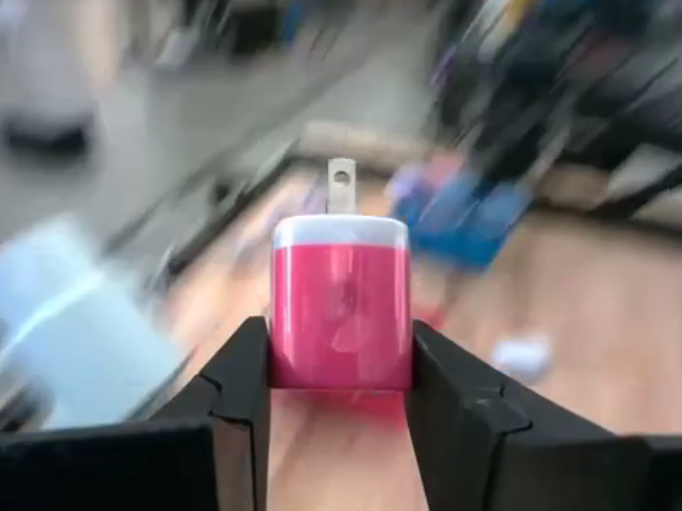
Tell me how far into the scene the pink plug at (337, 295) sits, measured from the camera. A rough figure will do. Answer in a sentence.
Judging by eye, the pink plug at (337, 295) is 9 centimeters from the camera.

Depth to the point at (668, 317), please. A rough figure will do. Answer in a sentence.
The estimated depth of the point at (668, 317) from the camera is 58 centimeters.

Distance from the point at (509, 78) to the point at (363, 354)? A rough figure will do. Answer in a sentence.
In the real scene, the point at (363, 354) and the point at (509, 78) are separated by 55 centimeters, point to point.

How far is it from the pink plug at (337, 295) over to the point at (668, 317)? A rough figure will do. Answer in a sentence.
The distance from the pink plug at (337, 295) to the point at (668, 317) is 63 centimeters.

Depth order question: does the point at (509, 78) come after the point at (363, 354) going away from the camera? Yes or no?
Yes

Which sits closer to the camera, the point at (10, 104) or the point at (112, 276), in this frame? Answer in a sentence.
Looking at the point at (10, 104) and the point at (112, 276), the camera sits closer to the point at (112, 276).

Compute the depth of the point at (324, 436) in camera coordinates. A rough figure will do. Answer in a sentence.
Judging by eye, the point at (324, 436) is 41 centimeters from the camera.

